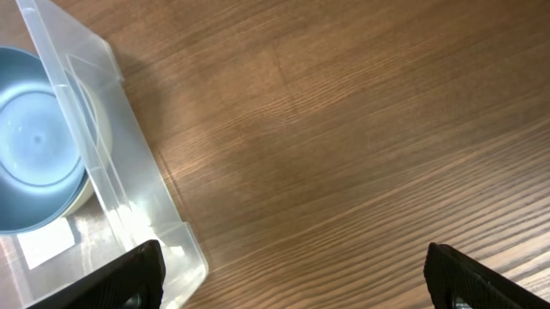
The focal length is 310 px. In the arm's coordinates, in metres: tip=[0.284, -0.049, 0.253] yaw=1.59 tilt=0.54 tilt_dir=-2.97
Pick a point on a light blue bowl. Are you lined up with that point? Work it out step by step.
Light blue bowl: at (43, 175)
Where the gripper would land: (324, 197)
Offset right in the picture ≈ -0.342 m
Offset up in the picture ≈ 0.022 m
Picture right, in the arm's axes = (cos(yaw), sin(yaw)) = (cos(1.59), sin(1.59)) = (-0.019, 1.000)
Picture up, in the arm's axes = (-sin(yaw), cos(yaw)) = (-1.000, -0.019)
Move = offset right * picture right + offset up * picture up = -0.342 * (-0.019, 1.000) + 0.022 * (-1.000, -0.019) = (-0.016, -0.342) m
New position = tip + move = (0.284, -0.049) + (-0.016, -0.342) = (0.268, -0.391) m
Distance to move = sqrt((-0.016)^2 + (-0.342)^2) = 0.342 m
Lined up (within 0.02 m)? 0.342 >= 0.02, so no
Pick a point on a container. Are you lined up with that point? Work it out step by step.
Container: at (50, 255)
Where the gripper would land: (324, 197)
Offset right in the picture ≈ -0.345 m
Offset up in the picture ≈ -0.077 m
Picture right, in the arm's axes = (cos(yaw), sin(yaw)) = (cos(1.59), sin(1.59)) = (-0.019, 1.000)
Picture up, in the arm's axes = (-sin(yaw), cos(yaw)) = (-1.000, -0.019)
Move = offset right * picture right + offset up * picture up = -0.345 * (-0.019, 1.000) + (-0.077) * (-1.000, -0.019) = (0.084, -0.344) m
New position = tip + move = (0.284, -0.049) + (0.084, -0.344) = (0.368, -0.393) m
Distance to move = sqrt(0.084^2 + (-0.344)^2) = 0.354 m
Lined up (within 0.02 m)? 0.354 >= 0.02, so no
